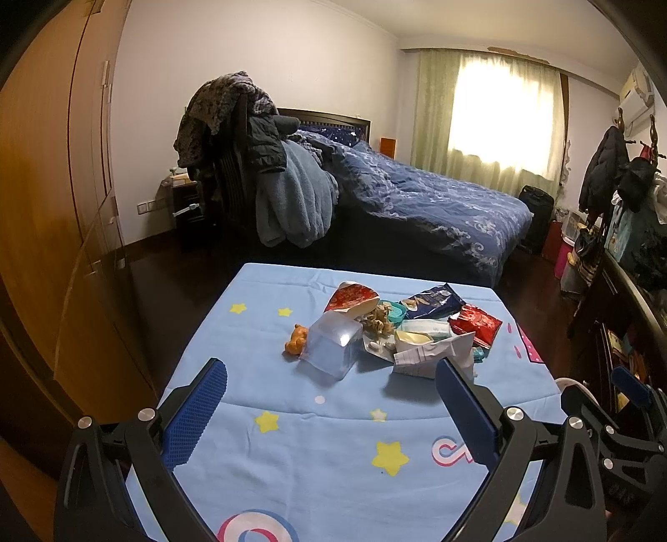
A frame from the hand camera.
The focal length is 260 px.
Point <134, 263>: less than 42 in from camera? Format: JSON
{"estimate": false}

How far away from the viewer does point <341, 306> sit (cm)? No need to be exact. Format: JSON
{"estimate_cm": 39}

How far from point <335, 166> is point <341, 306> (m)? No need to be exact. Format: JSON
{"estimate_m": 0.75}

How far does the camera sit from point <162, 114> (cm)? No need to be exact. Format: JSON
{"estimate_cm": 132}

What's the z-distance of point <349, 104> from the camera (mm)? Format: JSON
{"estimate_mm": 2482}

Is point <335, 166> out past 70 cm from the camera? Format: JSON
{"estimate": true}

